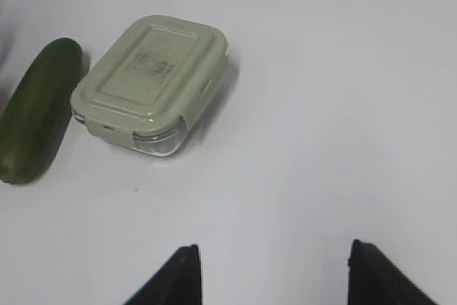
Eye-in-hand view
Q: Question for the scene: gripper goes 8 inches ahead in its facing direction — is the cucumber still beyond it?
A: yep
